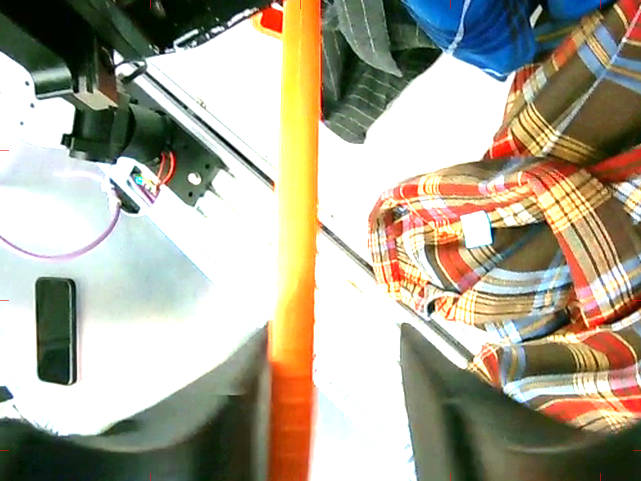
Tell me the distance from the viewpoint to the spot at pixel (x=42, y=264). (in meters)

0.73

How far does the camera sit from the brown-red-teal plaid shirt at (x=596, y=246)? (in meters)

0.29

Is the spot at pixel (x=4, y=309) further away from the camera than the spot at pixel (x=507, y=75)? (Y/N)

Y

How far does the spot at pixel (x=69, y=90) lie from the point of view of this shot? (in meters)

0.13

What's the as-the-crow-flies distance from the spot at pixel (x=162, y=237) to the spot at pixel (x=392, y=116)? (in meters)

0.32

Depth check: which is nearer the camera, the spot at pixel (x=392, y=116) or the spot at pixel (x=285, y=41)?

spot at pixel (x=285, y=41)

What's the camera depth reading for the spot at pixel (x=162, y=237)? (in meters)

0.64

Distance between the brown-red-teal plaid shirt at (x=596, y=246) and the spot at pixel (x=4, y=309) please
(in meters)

0.81

